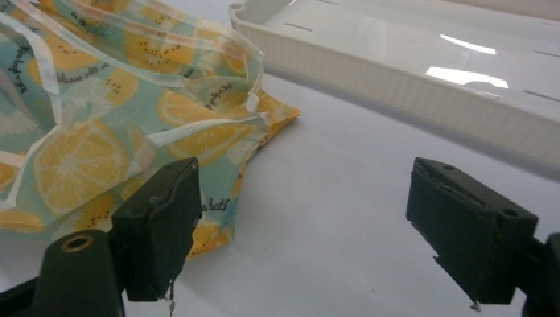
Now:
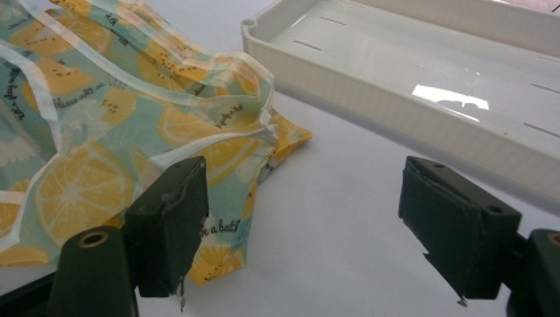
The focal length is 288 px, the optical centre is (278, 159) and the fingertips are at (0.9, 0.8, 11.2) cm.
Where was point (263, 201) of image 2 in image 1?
[251, 178]
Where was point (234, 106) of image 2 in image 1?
[223, 85]
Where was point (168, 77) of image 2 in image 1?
[158, 63]
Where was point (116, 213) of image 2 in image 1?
[110, 187]
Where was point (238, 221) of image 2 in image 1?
[227, 200]
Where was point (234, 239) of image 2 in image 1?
[222, 218]
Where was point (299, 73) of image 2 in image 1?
[286, 52]
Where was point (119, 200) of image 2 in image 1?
[114, 175]
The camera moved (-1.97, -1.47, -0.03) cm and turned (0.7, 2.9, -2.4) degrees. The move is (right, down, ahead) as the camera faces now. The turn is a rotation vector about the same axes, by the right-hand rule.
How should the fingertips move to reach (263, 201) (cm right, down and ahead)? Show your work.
In image 1: (251, 178)
Lens distortion: small
With the camera's turn undone = (251, 178) rotated by (-0.7, -2.9, 2.4) degrees = (235, 180)
Parallax in x = 235 − 263 = -28 px
Pixels from centre = 235 − 278 = -43 px
Depth = (focal length × move right − pixels from centre × move ahead) ÷ parallax = (288 × (-1.97) − (-43) × (-0.03)) ÷ (-28) = (-567.36 − 1.29) ÷ (-28) = -568.65 ÷ (-28) = 20.3 cm
Right of the camera = (x − centre x) × depth ÷ focal length = (263 − 278) × 20.3 ÷ 288 = -1.1 cm
Down from the camera = (y − centre y) × depth ÷ focal length = (201 − 159) × 20.3 ÷ 288 = 3.0 cm
From the fingertips = (right, down, depth) − fingertips = (-1.1, 3.0, 20.3) − (0.9, 0.8, 11.2) = (-2.0, 2.2, 9.1) cm
Would the fingertips close on that exact spot? no
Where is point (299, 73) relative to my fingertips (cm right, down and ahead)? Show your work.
In image 1: (286, 52)
Lens distortion: small
With the camera's turn undone = (286, 52) rotated by (-0.7, -2.9, 2.4) degrees = (276, 56)
Parallax in x = 276 − 299 = -23 px
Pixels from centre = 276 − 278 = -2 px
Depth = (focal length × move right − pixels from centre × move ahead) ÷ parallax = (288 × (-1.97) − (-2) × (-0.03)) ÷ (-23) = (-567.36 − 0.06) ÷ (-23) = -567.42 ÷ (-23) = 24.7 cm
Right of the camera = (x − centre x) × depth ÷ focal length = (299 − 278) × 24.7 ÷ 288 = 1.8 cm
Down from the camera = (y − centre y) × depth ÷ focal length = (73 − 159) × 24.7 ÷ 288 = -7.4 cm
From the fingertips = (right, down, depth) − fingertips = (1.8, -7.4, 24.7) − (0.9, 0.8, 11.2) = (0.9, -8.2, 13.5) cm
Would the fingertips close on that exact spot? no
